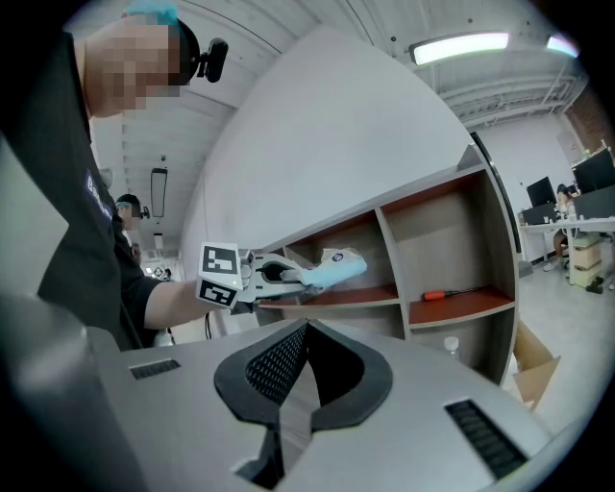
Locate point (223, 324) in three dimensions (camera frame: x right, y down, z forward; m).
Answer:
(-0.898, 0.842, 1.308)

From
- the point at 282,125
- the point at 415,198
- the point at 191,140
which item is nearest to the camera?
the point at 415,198

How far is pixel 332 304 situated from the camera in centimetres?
38.1

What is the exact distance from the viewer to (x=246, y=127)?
86.9 cm

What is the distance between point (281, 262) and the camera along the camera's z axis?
0.954 feet

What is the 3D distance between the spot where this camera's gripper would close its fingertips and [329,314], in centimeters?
47.7

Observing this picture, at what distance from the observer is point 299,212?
599 millimetres

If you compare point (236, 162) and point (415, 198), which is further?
point (236, 162)

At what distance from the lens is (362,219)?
369 millimetres

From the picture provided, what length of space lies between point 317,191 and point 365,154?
0.713 feet

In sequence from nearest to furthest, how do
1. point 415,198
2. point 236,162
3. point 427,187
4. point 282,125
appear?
1. point 427,187
2. point 415,198
3. point 282,125
4. point 236,162

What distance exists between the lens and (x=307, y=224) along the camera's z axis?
1.881 ft

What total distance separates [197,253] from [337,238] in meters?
2.067

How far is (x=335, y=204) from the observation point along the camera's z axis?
494 millimetres

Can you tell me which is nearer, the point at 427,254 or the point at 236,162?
the point at 427,254

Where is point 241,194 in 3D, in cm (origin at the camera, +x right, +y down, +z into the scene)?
(-44.1, -33.8, 89.0)

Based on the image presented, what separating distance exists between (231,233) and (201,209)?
38.79 inches

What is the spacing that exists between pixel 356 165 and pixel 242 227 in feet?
2.477

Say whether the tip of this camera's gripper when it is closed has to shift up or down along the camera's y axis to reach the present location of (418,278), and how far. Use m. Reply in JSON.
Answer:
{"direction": "down", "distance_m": 0.037}

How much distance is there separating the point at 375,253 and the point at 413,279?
133mm

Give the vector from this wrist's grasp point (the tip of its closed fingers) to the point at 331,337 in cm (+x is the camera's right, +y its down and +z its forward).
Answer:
(2.1, 0.3, -2.8)

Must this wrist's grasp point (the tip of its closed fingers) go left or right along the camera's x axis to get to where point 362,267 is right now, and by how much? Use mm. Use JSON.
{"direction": "right", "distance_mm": 114}

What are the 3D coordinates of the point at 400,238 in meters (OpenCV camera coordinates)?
(0.255, -0.018, 0.362)

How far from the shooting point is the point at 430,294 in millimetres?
306

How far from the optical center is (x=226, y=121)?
1148 mm

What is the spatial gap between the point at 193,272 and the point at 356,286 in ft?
8.557

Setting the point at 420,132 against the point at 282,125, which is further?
the point at 282,125
